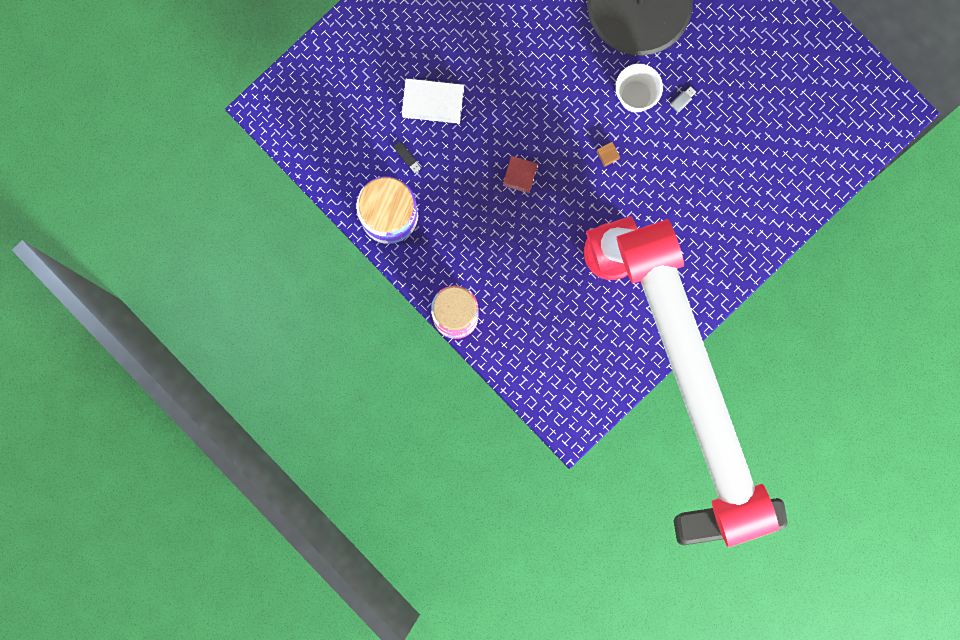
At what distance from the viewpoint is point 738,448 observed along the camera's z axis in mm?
3239

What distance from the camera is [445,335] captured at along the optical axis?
3.770 metres

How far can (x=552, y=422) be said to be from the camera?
149.02 inches

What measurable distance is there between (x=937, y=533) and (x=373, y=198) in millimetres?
1371

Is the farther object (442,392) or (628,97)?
(442,392)

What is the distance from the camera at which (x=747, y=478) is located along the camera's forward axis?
3.239 meters

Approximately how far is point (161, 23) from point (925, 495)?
159.4cm

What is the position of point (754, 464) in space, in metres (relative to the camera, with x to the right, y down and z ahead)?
(0.484, 0.255, 4.494)

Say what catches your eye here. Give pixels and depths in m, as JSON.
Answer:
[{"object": "cup", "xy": [639, 87], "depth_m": 3.820}, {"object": "USB stick", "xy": [406, 156], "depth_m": 3.806}]

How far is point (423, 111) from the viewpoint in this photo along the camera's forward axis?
377.8 centimetres

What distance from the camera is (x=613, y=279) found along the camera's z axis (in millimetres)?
3789

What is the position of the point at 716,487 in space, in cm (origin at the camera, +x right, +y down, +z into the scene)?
(30.1, 21.3, 324.8)

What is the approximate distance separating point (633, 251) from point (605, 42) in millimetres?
704

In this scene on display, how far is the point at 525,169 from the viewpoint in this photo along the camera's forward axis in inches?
148.54

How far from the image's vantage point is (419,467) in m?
4.494

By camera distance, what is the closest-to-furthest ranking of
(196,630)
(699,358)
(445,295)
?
(699,358)
(445,295)
(196,630)

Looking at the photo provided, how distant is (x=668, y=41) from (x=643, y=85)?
0.075m

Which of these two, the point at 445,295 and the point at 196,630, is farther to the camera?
the point at 196,630
